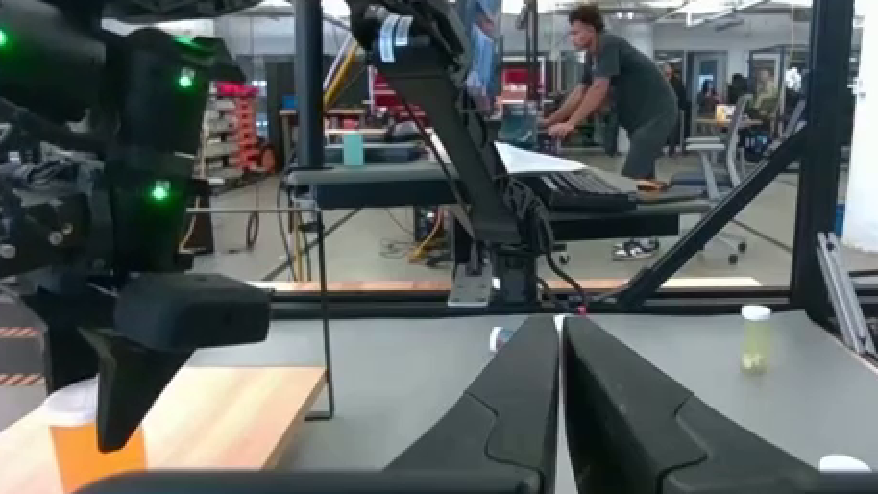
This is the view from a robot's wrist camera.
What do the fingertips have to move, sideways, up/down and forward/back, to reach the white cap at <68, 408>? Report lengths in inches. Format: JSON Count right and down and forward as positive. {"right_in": -9.1, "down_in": 5.3, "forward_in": 6.5}
